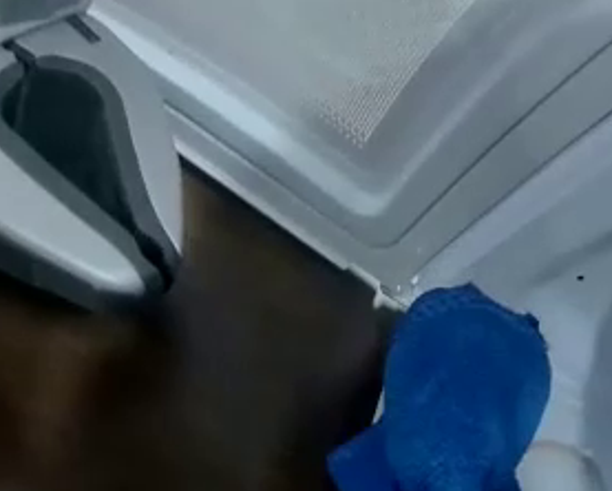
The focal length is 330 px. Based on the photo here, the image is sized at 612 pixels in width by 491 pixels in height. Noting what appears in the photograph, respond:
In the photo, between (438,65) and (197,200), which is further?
(197,200)

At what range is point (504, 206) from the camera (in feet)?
0.430

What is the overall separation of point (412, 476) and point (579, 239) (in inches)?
4.77

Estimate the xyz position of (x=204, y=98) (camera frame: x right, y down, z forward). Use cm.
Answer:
(-5.6, -7.8, 18.9)

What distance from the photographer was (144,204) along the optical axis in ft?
0.386

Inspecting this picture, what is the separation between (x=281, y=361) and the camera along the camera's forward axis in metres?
0.173

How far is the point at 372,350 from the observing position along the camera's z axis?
7.54 inches

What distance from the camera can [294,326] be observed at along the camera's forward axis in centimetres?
18.8

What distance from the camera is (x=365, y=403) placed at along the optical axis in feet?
0.559

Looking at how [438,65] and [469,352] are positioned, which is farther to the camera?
[438,65]

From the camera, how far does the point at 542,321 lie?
0.524 feet

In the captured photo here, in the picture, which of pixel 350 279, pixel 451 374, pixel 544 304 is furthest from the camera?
pixel 350 279

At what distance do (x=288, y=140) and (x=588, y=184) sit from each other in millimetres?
143

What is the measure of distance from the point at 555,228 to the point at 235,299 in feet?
0.533

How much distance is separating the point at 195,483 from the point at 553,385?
210 mm

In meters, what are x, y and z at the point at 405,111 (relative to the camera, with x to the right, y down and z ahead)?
(0.040, -0.060, 0.145)

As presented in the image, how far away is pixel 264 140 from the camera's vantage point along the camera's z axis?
0.610 ft

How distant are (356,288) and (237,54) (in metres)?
0.145

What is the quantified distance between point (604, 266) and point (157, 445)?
241 mm

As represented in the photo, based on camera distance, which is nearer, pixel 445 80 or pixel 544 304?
pixel 445 80

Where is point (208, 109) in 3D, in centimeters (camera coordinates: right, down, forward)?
(-5.4, -7.2, 19.1)

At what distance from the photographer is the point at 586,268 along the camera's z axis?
0.139 metres

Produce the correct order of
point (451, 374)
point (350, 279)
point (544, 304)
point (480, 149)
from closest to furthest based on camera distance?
point (451, 374) → point (480, 149) → point (544, 304) → point (350, 279)
